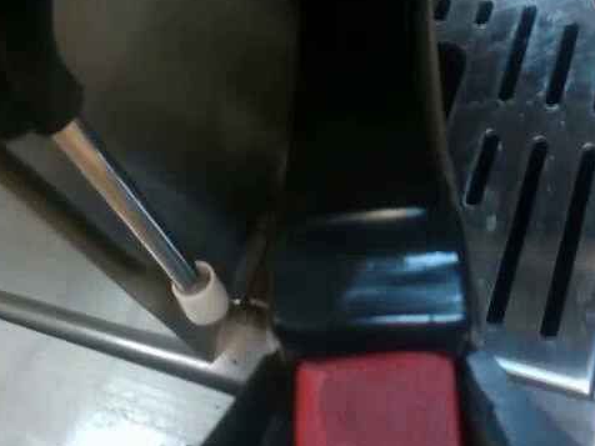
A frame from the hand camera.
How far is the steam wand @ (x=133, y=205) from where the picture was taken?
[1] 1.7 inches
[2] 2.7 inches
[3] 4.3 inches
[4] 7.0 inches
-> [4]
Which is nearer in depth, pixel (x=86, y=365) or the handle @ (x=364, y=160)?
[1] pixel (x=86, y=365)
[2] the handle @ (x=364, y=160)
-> [2]
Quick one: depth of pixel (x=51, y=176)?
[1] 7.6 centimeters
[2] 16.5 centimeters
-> [2]
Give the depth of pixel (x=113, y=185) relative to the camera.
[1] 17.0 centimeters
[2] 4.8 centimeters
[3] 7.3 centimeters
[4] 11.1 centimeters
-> [1]
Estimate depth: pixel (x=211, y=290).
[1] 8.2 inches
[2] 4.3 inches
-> [1]
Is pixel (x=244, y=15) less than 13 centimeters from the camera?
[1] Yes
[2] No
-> [2]
